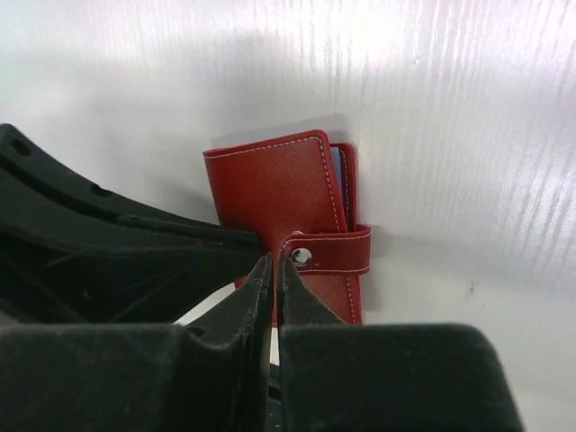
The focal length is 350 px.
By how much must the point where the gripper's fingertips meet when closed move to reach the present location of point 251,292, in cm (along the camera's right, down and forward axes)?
(-0.5, 0.2, -4.7)

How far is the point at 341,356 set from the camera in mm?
32

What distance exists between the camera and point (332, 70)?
0.519 feet

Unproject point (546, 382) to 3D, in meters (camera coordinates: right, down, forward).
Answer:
(0.121, 0.078, 0.166)

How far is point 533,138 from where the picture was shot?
13.6 cm

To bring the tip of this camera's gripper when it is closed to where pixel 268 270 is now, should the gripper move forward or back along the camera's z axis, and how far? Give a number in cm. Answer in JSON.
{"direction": "back", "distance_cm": 2.3}

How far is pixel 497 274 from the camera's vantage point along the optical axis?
15.8 cm

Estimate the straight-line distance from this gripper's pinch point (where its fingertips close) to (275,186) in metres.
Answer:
0.04

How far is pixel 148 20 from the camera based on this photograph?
18.8 cm

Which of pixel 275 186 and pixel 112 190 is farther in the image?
pixel 112 190

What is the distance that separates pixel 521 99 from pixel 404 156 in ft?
0.16

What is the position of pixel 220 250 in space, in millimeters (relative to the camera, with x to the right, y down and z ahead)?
(-33, 16, 170)

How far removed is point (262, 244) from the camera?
7.39 inches

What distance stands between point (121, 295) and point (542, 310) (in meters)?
0.19

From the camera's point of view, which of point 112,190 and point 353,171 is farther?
point 112,190

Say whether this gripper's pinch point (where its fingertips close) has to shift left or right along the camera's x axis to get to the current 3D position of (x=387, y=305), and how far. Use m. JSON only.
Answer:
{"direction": "right", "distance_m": 0.057}

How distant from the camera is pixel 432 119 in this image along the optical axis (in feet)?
0.49

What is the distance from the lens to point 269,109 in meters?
0.18

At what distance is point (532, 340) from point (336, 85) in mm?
148

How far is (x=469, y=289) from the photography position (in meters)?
0.17

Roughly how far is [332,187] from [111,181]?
0.16m

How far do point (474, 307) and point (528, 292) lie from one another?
0.077 ft

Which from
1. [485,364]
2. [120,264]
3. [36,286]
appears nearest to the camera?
[485,364]

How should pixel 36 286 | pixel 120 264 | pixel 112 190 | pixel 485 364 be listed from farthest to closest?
pixel 112 190 > pixel 120 264 > pixel 36 286 > pixel 485 364

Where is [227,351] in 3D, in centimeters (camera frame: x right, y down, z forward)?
(-0.8, 1.6, 4.3)

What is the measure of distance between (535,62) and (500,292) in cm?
9.7
